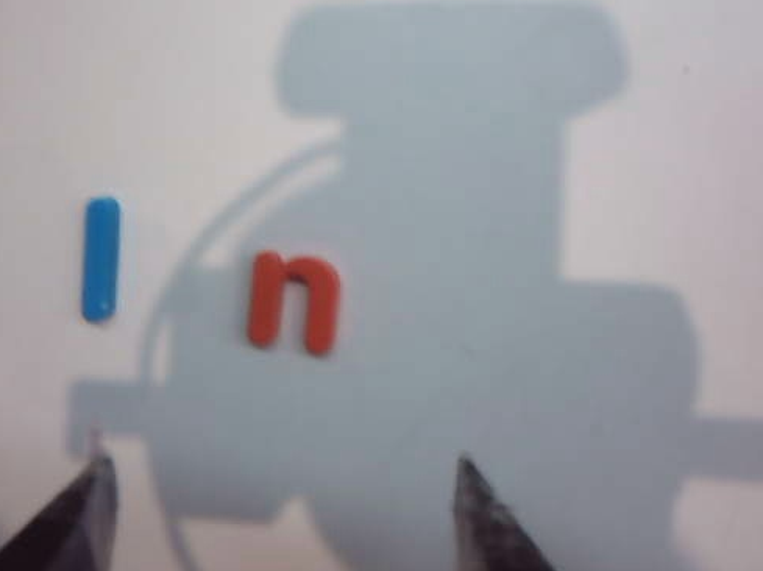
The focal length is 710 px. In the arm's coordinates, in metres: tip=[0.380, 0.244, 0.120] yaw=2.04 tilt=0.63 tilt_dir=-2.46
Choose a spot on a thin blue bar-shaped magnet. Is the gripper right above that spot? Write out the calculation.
Thin blue bar-shaped magnet: pixel (102, 222)
Going straight down, the gripper lands at: (365, 369)
Offset right in the image ≈ -0.068 m
Offset up in the image ≈ 0.036 m
Image right, in the arm's axes = (cos(yaw), sin(yaw)) = (cos(2.04), sin(2.04)) = (-0.452, 0.892)
Image up, in the arm's axes = (-sin(yaw), cos(yaw)) = (-0.892, -0.452)
Move = offset right × image right + offset up × image up = -0.068 × (-0.452, 0.892) + 0.036 × (-0.892, -0.452) = (-0.001, -0.077) m
Goal = tip + move = (0.380, 0.244) + (-0.001, -0.077) = (0.379, 0.167) m
Distance to move = √((-0.001)² + (-0.077)²) = 0.077 m
Lined up (within 0.02 m)? 0.077 ≥ 0.02, so no
